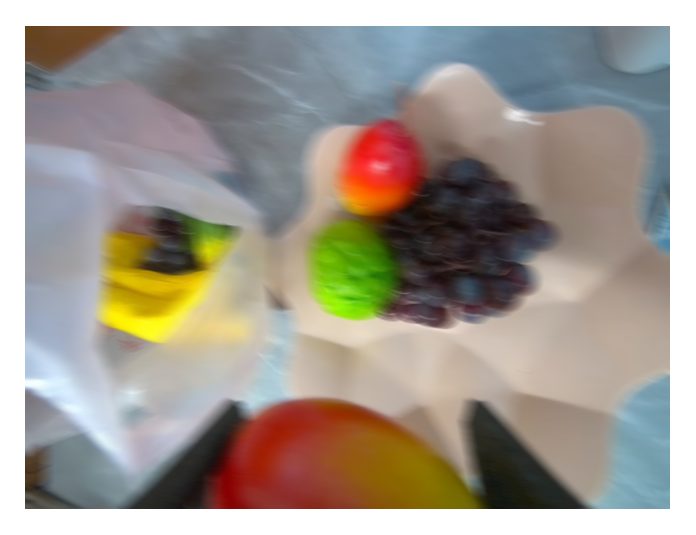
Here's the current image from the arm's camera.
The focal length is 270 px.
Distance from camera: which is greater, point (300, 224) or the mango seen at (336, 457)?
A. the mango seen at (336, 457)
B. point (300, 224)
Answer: B.
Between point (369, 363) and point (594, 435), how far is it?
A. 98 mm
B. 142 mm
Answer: B.
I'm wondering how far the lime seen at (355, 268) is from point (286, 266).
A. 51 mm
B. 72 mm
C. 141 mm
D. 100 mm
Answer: B.
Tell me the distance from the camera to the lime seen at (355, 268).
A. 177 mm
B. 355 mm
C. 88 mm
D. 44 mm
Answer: A.
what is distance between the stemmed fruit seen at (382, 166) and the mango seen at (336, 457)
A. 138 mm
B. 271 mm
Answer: A.
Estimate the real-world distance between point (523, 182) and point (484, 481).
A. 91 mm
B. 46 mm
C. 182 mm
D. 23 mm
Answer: C.
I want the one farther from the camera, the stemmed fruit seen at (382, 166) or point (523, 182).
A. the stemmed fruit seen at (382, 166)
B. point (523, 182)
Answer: B.
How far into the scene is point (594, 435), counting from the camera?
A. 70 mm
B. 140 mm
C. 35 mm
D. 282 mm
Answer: B.
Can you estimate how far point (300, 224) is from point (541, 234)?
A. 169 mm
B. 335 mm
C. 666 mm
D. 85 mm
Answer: A.
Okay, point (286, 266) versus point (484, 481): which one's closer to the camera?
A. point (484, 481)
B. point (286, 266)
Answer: A.
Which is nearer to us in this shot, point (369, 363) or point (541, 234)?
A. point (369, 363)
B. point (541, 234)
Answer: B.
